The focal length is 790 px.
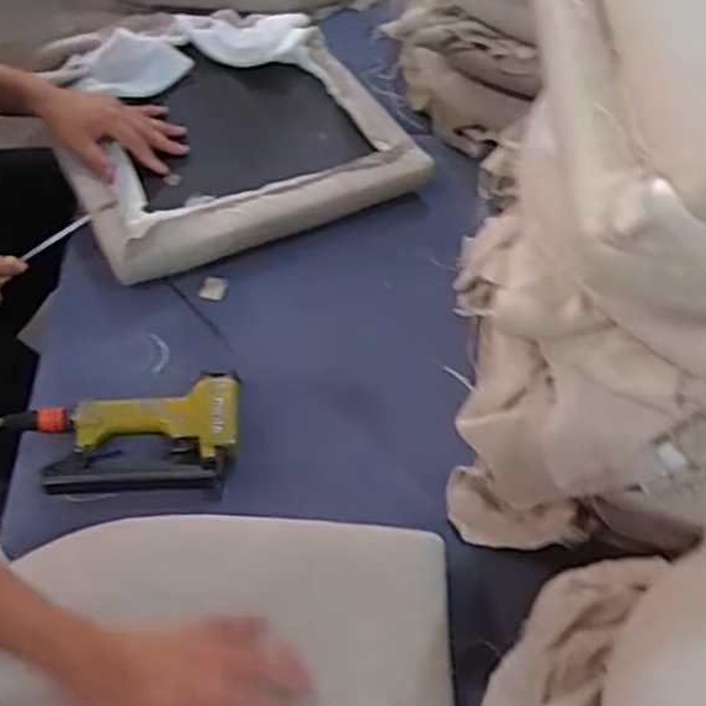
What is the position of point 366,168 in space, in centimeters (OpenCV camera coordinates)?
(1.9, -25.4, 107.1)

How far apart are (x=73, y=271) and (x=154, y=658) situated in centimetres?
58.9

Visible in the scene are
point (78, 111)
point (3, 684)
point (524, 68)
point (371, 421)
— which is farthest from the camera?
point (524, 68)

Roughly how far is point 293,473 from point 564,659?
351mm

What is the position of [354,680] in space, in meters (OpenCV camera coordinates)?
(0.001, 0.272, 0.664)

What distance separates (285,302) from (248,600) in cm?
43.2

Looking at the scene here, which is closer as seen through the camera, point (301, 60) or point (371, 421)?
point (371, 421)

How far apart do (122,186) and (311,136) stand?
284 mm

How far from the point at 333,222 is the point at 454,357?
26.8 centimetres

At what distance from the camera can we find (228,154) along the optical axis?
1.116 metres

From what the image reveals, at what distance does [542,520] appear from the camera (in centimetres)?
83.5

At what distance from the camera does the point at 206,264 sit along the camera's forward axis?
1015mm

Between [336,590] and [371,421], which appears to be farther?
[371,421]

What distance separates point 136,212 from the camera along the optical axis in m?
0.952

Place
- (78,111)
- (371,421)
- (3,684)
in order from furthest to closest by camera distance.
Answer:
(78,111) → (371,421) → (3,684)

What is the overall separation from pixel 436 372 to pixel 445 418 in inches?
2.78

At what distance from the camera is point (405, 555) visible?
2.470 feet

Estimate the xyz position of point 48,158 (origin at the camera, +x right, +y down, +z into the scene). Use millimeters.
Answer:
(-479, -307, 1218)

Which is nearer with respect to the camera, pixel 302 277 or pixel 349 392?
pixel 349 392

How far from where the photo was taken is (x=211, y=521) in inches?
29.42

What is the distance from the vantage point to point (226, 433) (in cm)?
82.6

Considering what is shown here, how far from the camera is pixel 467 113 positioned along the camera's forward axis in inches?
51.04

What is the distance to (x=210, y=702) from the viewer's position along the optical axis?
60.2 centimetres
